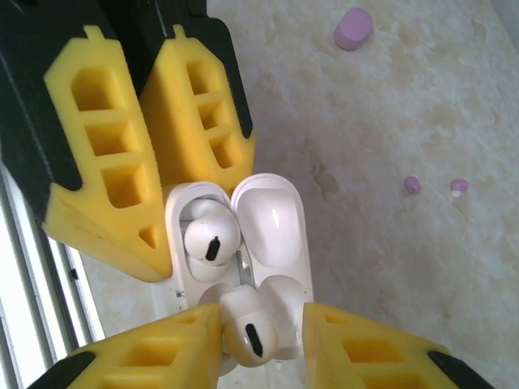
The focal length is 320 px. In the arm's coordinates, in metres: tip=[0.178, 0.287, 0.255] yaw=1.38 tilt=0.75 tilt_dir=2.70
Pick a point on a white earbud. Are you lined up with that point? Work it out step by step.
White earbud: at (251, 338)
Where the gripper would land if lowered vertically: (261, 318)
Offset right in the picture ≈ -0.004 m
Offset up in the picture ≈ -0.005 m
Picture right, in the arm's axes = (cos(yaw), sin(yaw)) = (cos(1.38), sin(1.38)) = (0.190, 0.982)
Picture up, in the arm's axes = (-sin(yaw), cos(yaw)) = (-0.982, 0.190)
Move = offset right · picture right + offset up · picture up = -0.004 · (0.190, 0.982) + (-0.005) · (-0.982, 0.190) = (0.004, -0.005) m
Goal = tip + move = (0.178, 0.287) + (0.004, -0.005) = (0.182, 0.282) m
Distance to move = √(0.004² + (-0.005)²) = 0.006 m
Lined up (within 0.02 m)? 0.006 < 0.02, so yes
